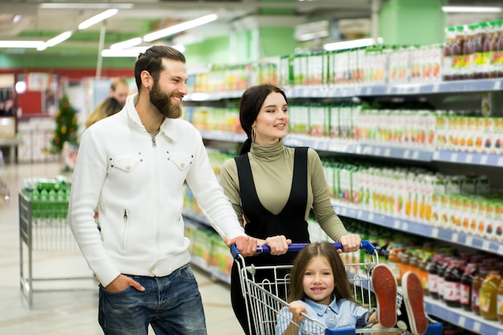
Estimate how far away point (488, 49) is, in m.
4.406
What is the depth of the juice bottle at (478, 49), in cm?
447.3
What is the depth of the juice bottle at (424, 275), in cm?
493.8
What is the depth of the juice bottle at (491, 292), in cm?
436.7
